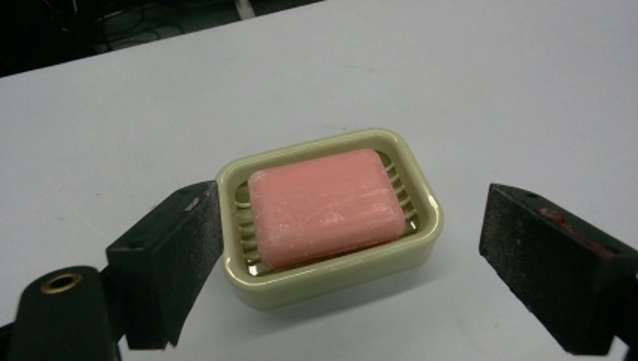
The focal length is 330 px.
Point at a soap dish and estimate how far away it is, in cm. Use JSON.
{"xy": [268, 289], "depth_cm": 16.4}
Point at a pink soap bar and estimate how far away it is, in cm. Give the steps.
Position in the image: (324, 202)
Opposite edges: (255, 223), (393, 193)
Size in pixels = √((393 − 255)² + (223 − 193)²) = 141 px
Physical size ≈ 7.4 cm
Depth = focal length × physical size / size in pixels = 330 × 7.4 / 141 = 17.3 cm
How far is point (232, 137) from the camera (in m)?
0.26
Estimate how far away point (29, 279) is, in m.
0.20
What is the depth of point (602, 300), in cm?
6.2
